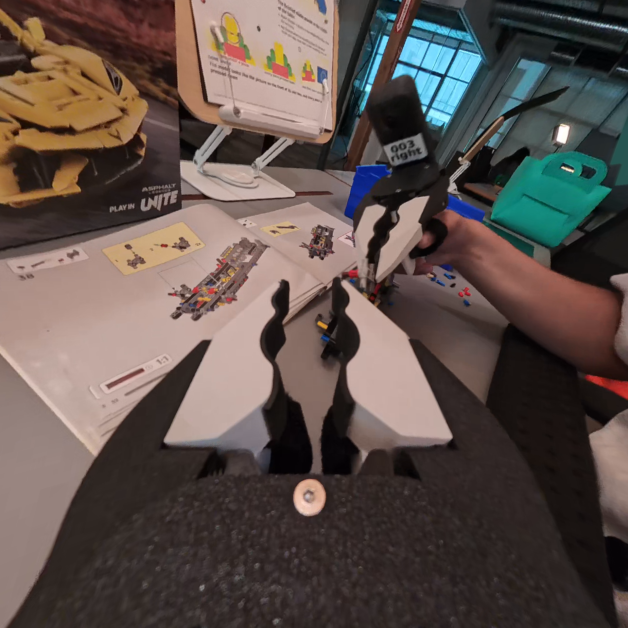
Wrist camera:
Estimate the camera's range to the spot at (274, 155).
Around 559 millimeters
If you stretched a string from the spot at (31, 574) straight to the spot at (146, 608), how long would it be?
Around 147 millimeters
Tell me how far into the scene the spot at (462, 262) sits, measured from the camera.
Around 331 millimeters
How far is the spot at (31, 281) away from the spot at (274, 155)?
Around 482 millimeters
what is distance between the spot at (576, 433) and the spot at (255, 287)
Around 370 millimeters
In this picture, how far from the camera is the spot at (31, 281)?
Around 224 millimeters
